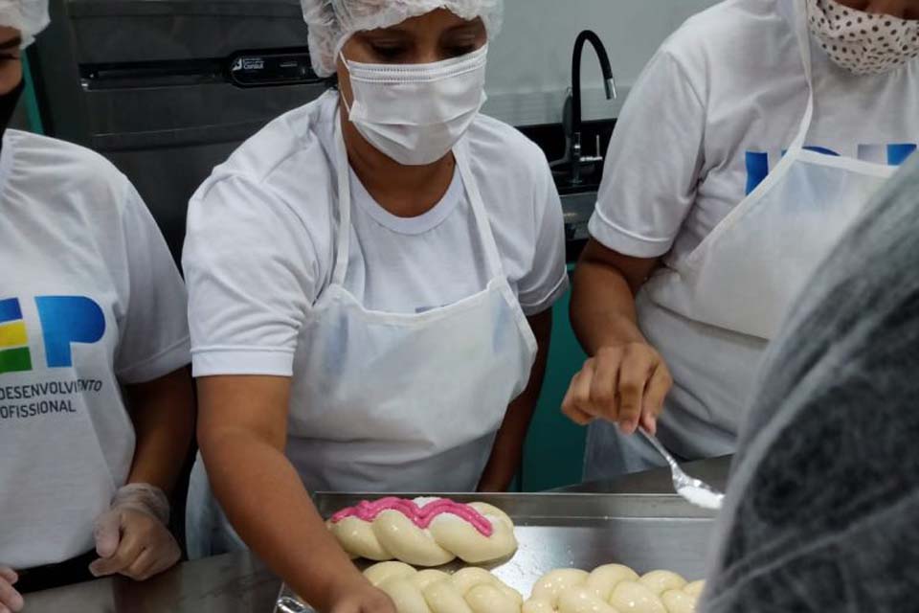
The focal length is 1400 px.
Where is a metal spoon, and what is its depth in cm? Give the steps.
Location: (685, 481)
Endpoints: (638, 428), (716, 510)
Apparent size = √((716 - 638)² + (510 - 428)²) = 113 px
Real size ≈ 11.7 cm
Distance from the camera = focal length · real size / apparent size = 1400 · 11.7 / 113 = 145.0 cm
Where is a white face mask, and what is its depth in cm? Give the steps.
Location: (416, 104)
Endpoints: (349, 118), (483, 91)
Apparent size = √((483 - 349)² + (118 - 91)²) = 137 px
Real size ≈ 14.2 cm
Distance from the camera = focal length · real size / apparent size = 1400 · 14.2 / 137 = 145.1 cm
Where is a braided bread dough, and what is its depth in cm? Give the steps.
Location: (429, 538)
Endpoints: (333, 534), (515, 538)
Apparent size = √((515 - 333)² + (538 - 534)²) = 182 px
Real size ≈ 18.3 cm
Distance from the camera = focal length · real size / apparent size = 1400 · 18.3 / 182 = 140.8 cm
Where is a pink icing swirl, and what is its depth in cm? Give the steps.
Location: (416, 512)
Endpoints: (334, 514), (489, 522)
Apparent size = √((489 - 334)² + (522 - 514)²) = 155 px
Real size ≈ 16.0 cm
Distance from the camera = focal length · real size / apparent size = 1400 · 16.0 / 155 = 144.5 cm
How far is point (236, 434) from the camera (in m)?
1.33
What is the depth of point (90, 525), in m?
1.44
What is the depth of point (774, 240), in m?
1.51
